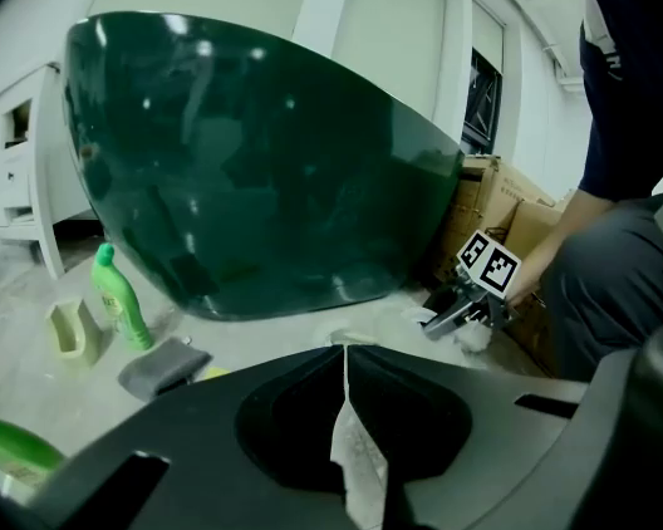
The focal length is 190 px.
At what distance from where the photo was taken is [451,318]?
0.877 feet

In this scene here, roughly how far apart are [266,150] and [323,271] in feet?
0.889

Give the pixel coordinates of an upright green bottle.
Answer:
(122, 300)

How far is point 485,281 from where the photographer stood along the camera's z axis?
0.748ft

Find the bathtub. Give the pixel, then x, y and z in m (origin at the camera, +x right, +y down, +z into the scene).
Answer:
[254, 161], at (-0.114, -0.149, 0.243)

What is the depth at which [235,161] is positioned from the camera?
0.233 metres

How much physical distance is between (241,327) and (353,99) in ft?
1.714

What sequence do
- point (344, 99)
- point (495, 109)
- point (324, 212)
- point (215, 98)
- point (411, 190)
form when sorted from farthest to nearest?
point (495, 109) → point (411, 190) → point (324, 212) → point (344, 99) → point (215, 98)

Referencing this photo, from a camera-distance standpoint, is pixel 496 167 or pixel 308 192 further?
pixel 496 167

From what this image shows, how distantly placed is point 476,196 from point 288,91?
1.975 feet

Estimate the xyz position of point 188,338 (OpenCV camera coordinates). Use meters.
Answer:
(-0.323, 0.169, 0.364)

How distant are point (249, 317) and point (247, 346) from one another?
0.070 meters

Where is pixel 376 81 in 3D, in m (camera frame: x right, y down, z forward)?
(0.246, -1.062, 0.799)

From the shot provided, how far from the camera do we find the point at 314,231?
355mm

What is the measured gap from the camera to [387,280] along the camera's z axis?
571 millimetres

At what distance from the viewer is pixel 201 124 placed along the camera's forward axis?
0.184 m

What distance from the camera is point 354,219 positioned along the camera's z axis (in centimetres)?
37.6

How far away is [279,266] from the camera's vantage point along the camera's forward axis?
0.372 m

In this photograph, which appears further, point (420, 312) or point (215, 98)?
point (420, 312)
